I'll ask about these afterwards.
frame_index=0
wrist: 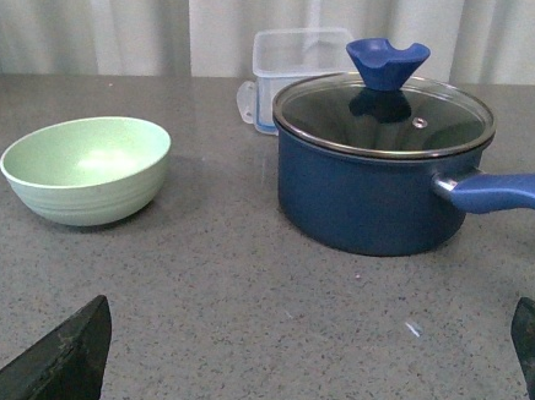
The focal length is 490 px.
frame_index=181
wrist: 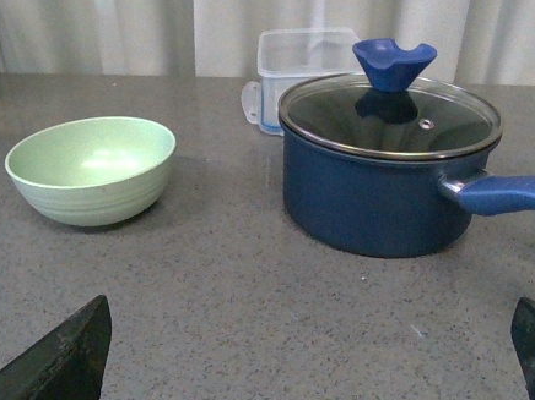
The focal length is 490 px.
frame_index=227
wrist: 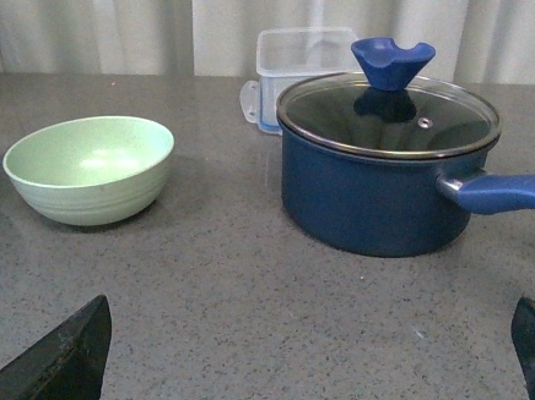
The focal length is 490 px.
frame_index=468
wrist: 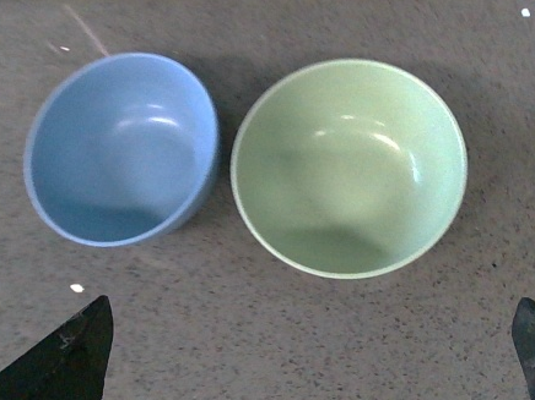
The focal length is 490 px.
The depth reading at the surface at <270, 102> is 30 cm.
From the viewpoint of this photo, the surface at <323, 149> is 33 cm away.
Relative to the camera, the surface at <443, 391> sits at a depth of 29 cm.
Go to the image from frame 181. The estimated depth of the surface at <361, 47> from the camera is 37 cm.
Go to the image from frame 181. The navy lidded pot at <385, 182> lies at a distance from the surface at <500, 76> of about 53 cm.
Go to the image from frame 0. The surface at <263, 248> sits 38 cm from the camera.
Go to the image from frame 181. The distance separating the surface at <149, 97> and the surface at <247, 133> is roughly 19 cm.
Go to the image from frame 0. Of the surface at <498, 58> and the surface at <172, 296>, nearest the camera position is the surface at <172, 296>.
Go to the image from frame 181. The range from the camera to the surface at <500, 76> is 74 cm.
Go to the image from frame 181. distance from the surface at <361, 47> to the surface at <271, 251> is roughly 17 cm
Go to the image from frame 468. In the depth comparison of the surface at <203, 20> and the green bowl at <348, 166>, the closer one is the green bowl at <348, 166>.
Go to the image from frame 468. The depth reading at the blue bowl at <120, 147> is 36 cm.
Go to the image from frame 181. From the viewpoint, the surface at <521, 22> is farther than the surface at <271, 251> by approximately 32 cm.
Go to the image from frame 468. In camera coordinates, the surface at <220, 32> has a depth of 38 cm.
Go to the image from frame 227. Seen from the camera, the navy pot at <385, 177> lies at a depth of 32 cm.
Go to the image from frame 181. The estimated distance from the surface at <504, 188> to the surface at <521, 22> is 52 cm.
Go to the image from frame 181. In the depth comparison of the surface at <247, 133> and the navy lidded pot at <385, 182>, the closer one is the navy lidded pot at <385, 182>.
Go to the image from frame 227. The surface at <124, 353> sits 29 cm from the camera.
